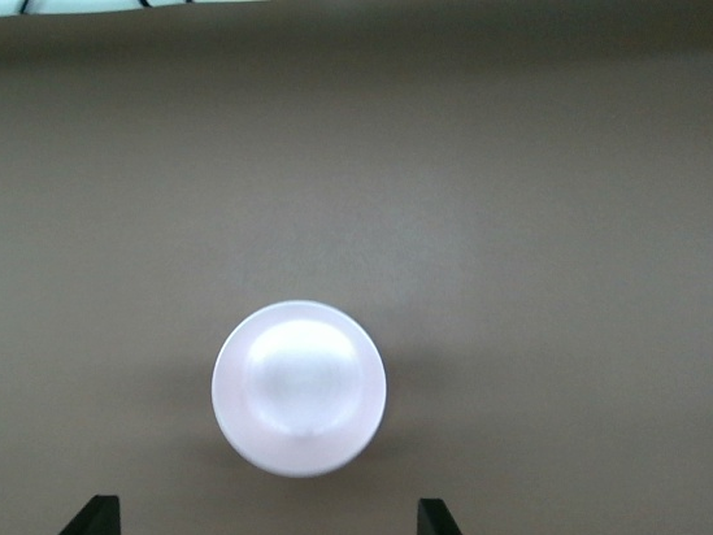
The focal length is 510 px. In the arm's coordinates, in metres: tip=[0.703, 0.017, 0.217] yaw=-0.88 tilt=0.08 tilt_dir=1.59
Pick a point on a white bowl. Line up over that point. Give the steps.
White bowl: pixel (300, 375)
Where the gripper would land: (309, 387)
Offset right in the image ≈ -0.007 m
Offset up in the image ≈ 0.009 m
Image right, in the arm's axes = (cos(yaw), sin(yaw)) = (cos(-0.88), sin(-0.88)) = (0.637, -0.771)
Image up, in the arm's axes = (-sin(yaw), cos(yaw)) = (0.771, 0.637)
Move = offset right × image right + offset up × image up = -0.007 × (0.637, -0.771) + 0.009 × (0.771, 0.637) = (0.002, 0.011) m
Target = tip + move = (0.703, 0.017) + (0.002, 0.011) = (0.705, 0.028) m
Distance to move = √(0.002² + 0.011²) = 0.011 m
Lined up before moving (within 0.02 m)? 0.011 < 0.02, so yes
